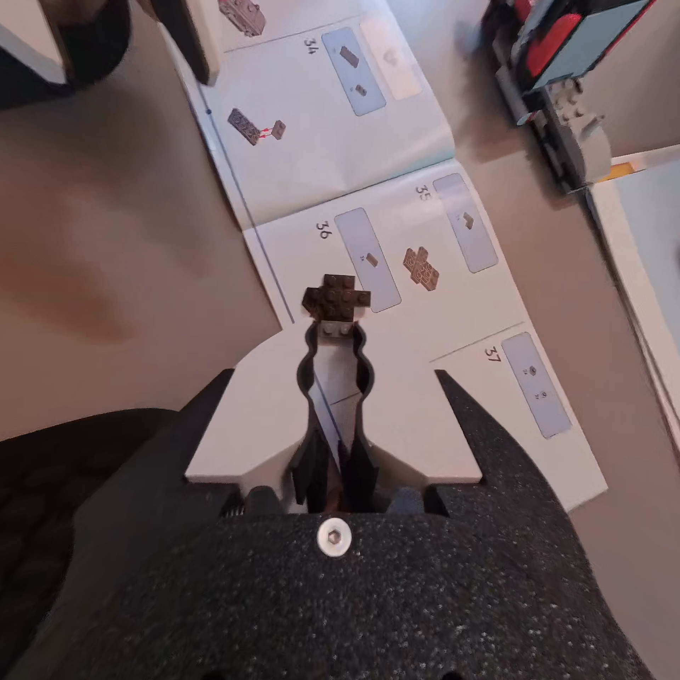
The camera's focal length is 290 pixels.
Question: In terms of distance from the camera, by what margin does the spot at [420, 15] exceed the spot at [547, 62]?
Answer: Approx. 32 millimetres

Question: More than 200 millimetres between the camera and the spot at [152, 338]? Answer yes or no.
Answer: No

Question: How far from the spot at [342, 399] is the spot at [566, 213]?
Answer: Approx. 166 millimetres

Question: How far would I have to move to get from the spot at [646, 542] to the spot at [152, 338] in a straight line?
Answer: Approx. 274 millimetres

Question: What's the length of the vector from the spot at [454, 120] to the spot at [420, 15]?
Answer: Approx. 69 millimetres

